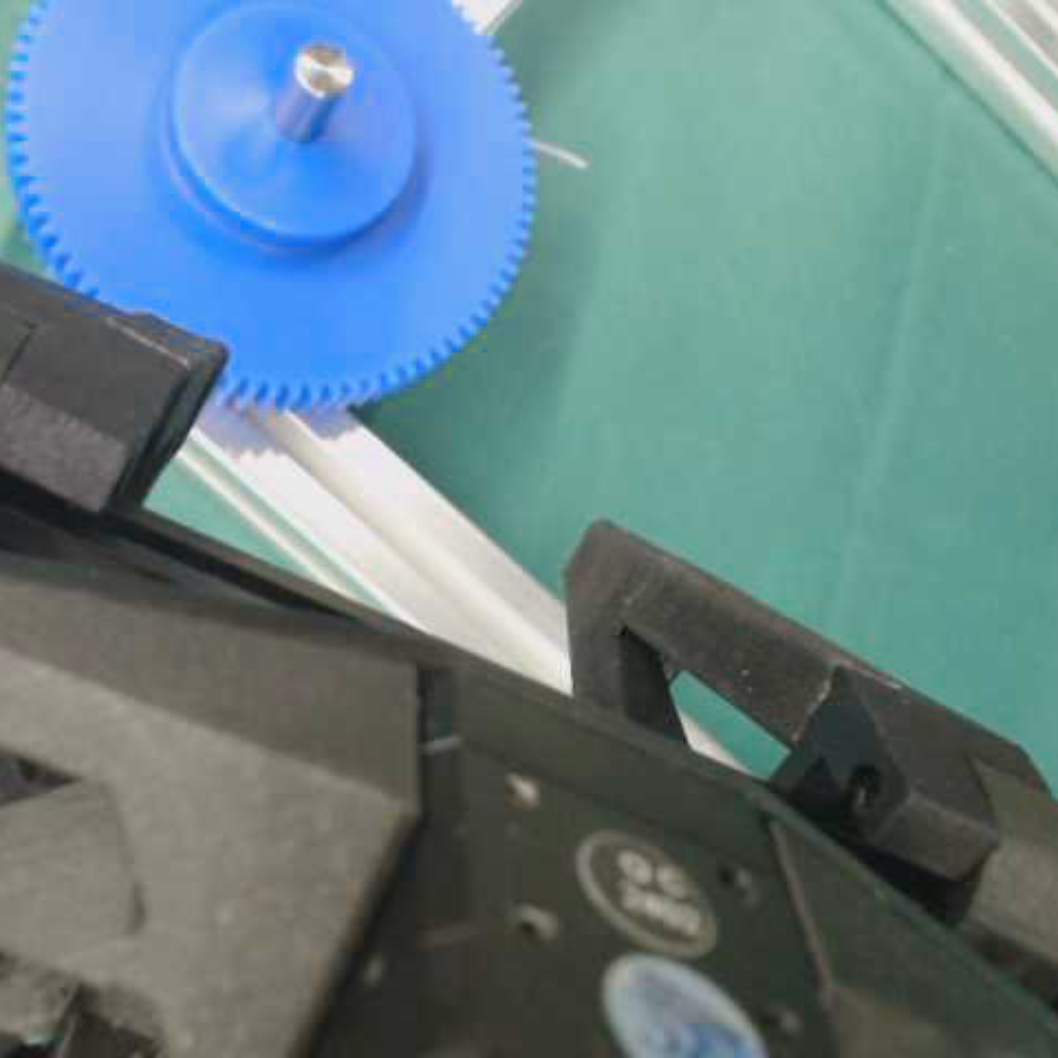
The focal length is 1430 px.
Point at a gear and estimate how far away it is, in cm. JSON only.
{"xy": [375, 265], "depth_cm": 31.5}
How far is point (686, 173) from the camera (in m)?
0.372
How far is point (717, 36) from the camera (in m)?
0.380
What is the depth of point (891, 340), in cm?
37.6
